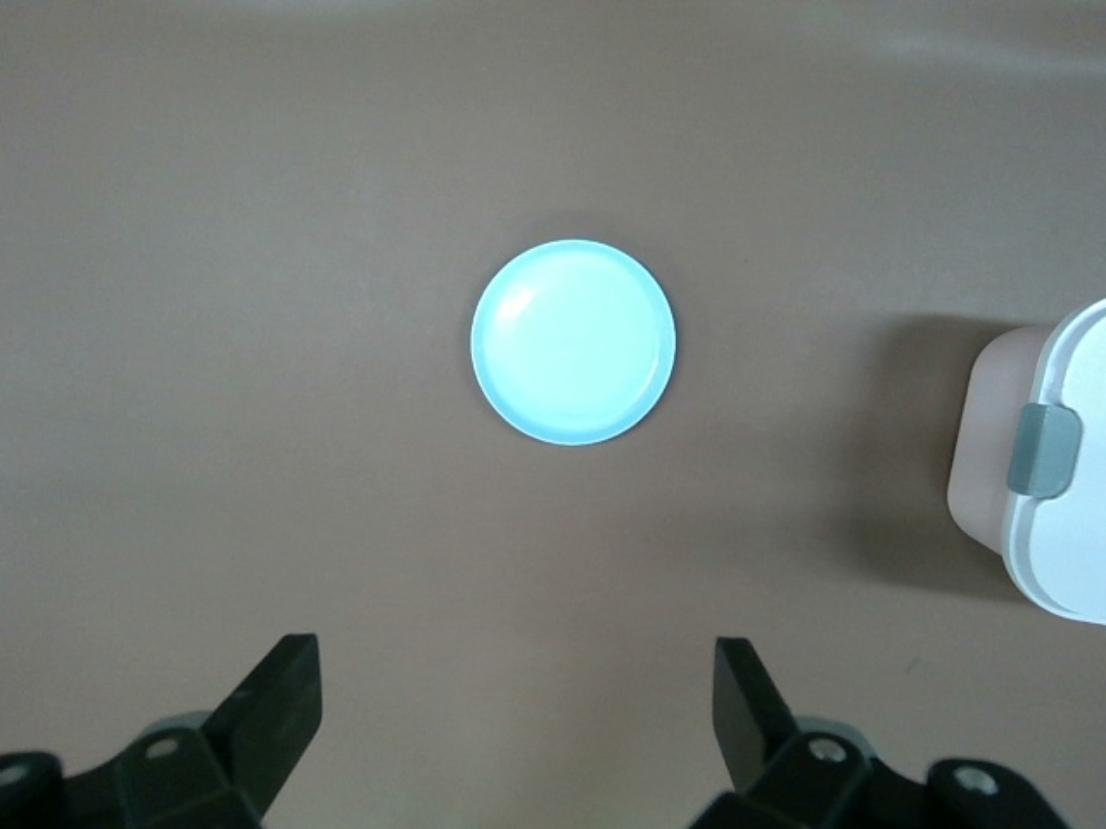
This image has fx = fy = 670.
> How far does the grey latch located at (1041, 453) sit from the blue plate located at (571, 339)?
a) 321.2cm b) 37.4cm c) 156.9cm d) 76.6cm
b
